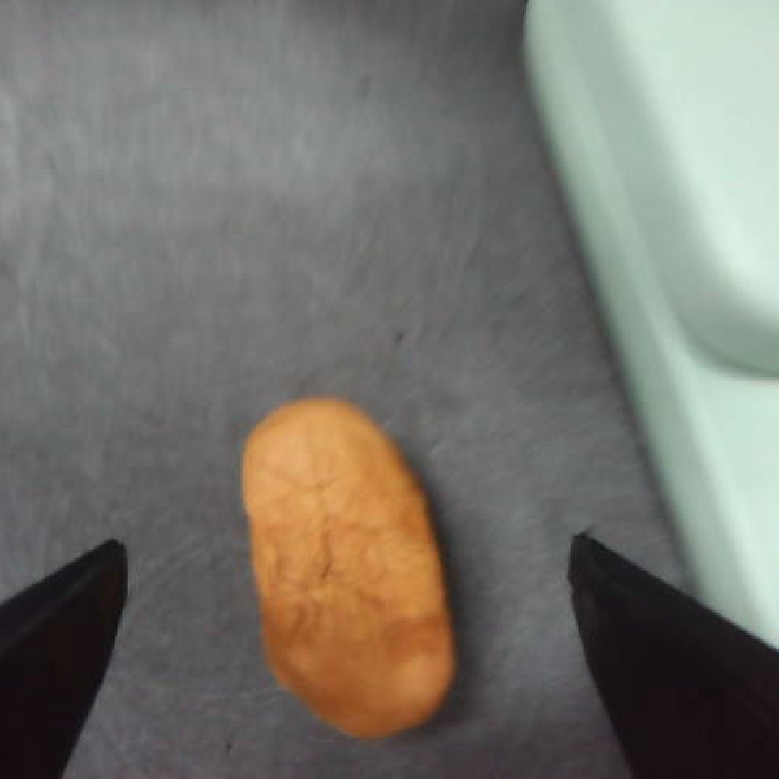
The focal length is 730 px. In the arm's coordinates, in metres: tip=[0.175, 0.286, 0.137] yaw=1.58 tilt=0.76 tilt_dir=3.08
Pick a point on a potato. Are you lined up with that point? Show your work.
Potato: at (344, 602)
Spot straight below the gripper: (330, 604)
Gap right in the picture ≈ 0.003 m
Gap up in the picture ≈ 0.000 m
Picture right, in the arm's axes = (cos(yaw), sin(yaw)) = (cos(1.58), sin(1.58)) = (-0.009, 1.000)
Picture up, in the arm's axes = (-sin(yaw), cos(yaw)) = (-1.000, -0.009)
Move = gap right · picture right + gap up · picture up = 0.003 · (-0.009, 1.000) + 0.000 · (-1.000, -0.009) = (0.000, 0.003) m
New position = tip + move = (0.175, 0.286) + (0.000, 0.003) = (0.175, 0.289) m
Length of the move = √(0.000² + 0.003²) = 0.003 m
Lined up (within 0.02 m)? 0.003 < 0.02, so yes
